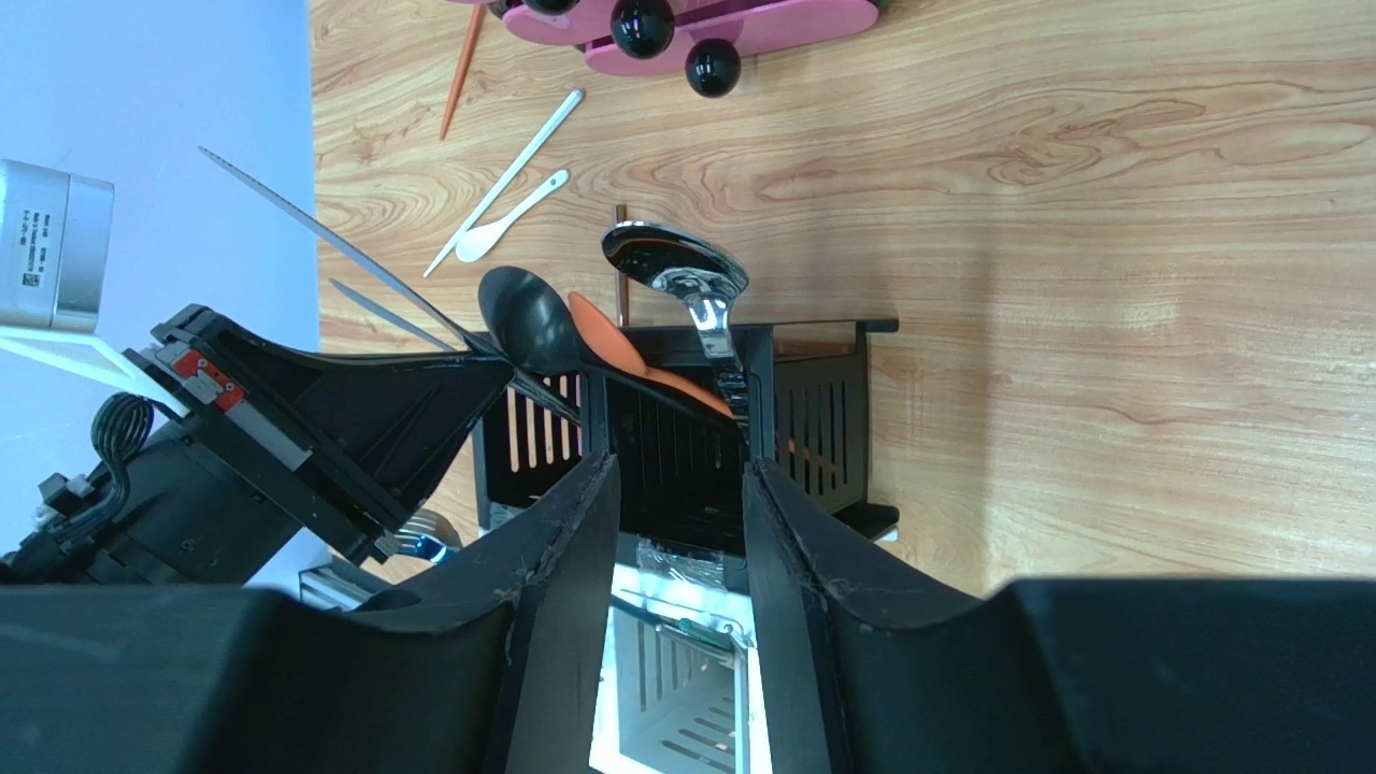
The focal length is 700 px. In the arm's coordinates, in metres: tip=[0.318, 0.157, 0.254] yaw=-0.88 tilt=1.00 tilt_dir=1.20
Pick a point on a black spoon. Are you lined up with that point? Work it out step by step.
Black spoon: pixel (528, 318)
Going straight down, the gripper lands at: (978, 396)
Offset right in the image ≈ -0.139 m
Offset up in the image ≈ 0.038 m
Image right, in the arm's axes = (cos(yaw), sin(yaw)) = (cos(-0.88), sin(-0.88)) = (0.637, -0.771)
Image up, in the arm's axes = (-sin(yaw), cos(yaw)) = (0.771, 0.637)
Move = offset right × image right + offset up × image up = -0.139 × (0.637, -0.771) + 0.038 × (0.771, 0.637) = (-0.059, 0.131) m
Target = tip + move = (0.318, 0.157) + (-0.059, 0.131) = (0.259, 0.288) m
Distance to move = √((-0.059)² + 0.131²) = 0.144 m
Lined up (within 0.02 m)? 0.144 ≥ 0.02, so no
